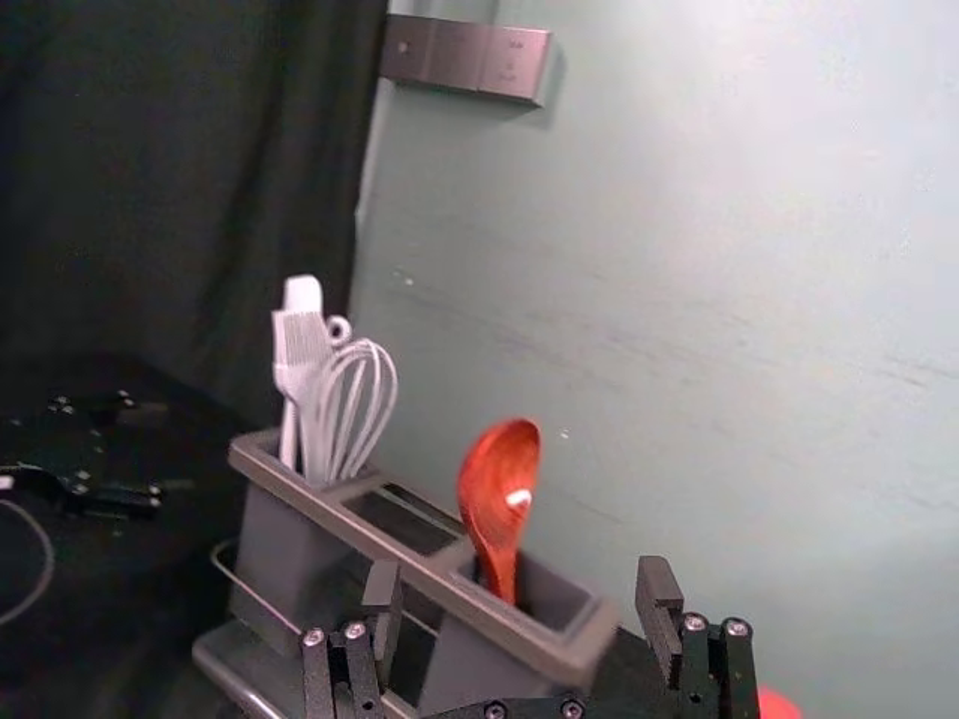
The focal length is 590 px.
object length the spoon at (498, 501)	81 mm
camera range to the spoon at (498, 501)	299 mm
